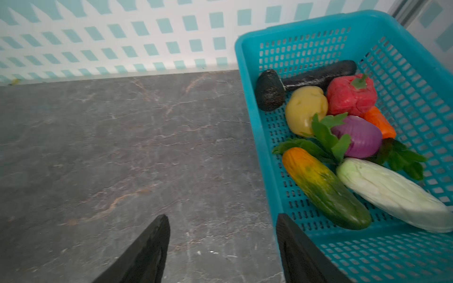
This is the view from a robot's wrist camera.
gripper to the turquoise basket at (269, 171): go left or go right? Reply in plain English. To reach the turquoise basket at (269, 171), the hand has to go right.
Still short of the turquoise basket at (269, 171) after the jaws advance 6.7 inches straight ahead? Return a boolean. False
Camera distance of the food at (343, 137)? Reply in plain English. The photo places the food at (343, 137) at a depth of 7.9 inches.
With respect to the gripper, is the food at (343, 137) located on the left or on the right? Reply in plain English. The food at (343, 137) is positioned to the gripper's right.
